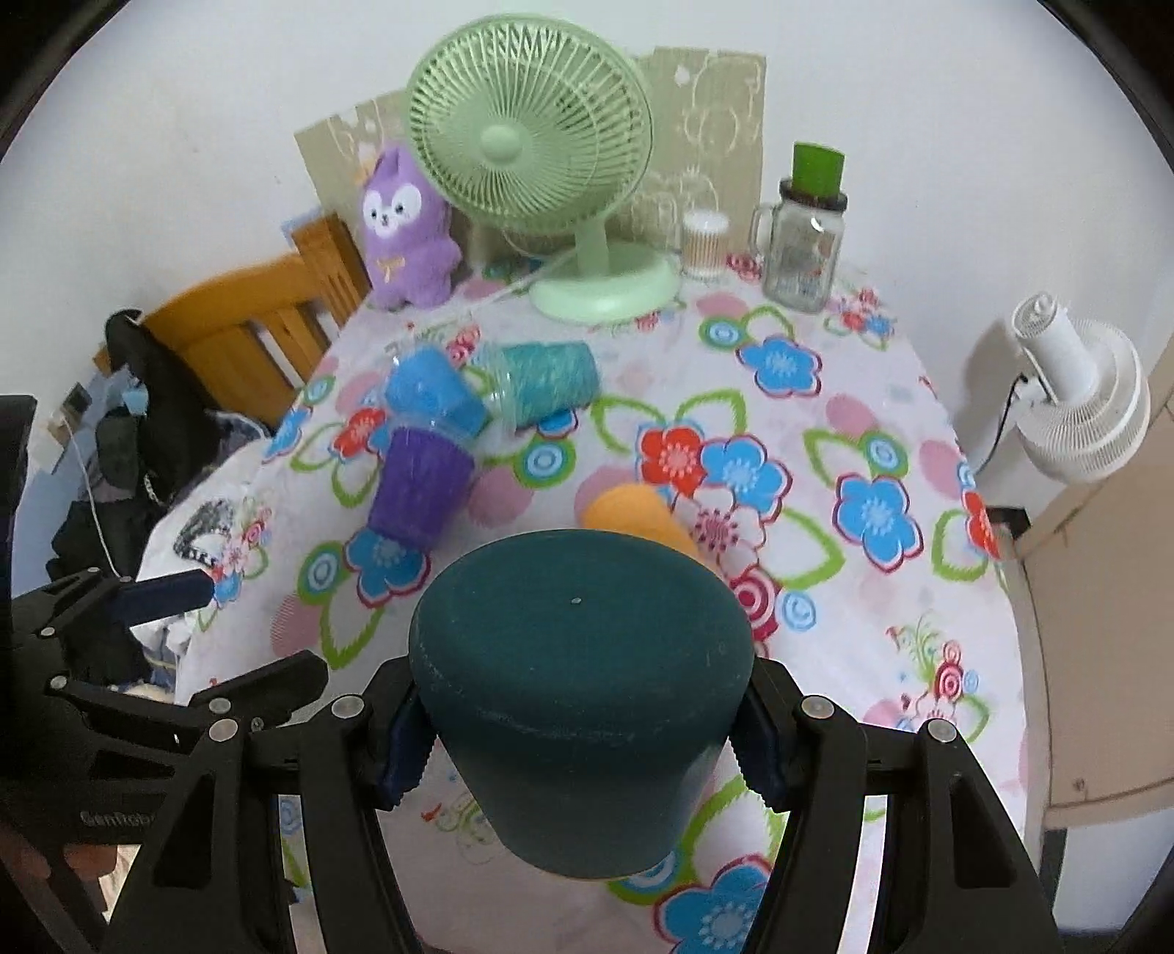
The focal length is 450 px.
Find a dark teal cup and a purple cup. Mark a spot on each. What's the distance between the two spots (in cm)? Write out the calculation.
Dark teal cup: at (580, 667), depth ≈ 7.0 cm
Purple cup: at (422, 492), depth ≈ 28.9 cm
Gap across the image ≈ 11.3 cm
Depth gap = 28.9 - 7.0 = 21.9 cm
Straight-line distance = √(gap across the image² + depth gap²) = √(11.3² + 21.9²) = 24.6 cm
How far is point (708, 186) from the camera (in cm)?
44.4
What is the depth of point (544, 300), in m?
0.470
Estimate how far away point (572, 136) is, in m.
0.246
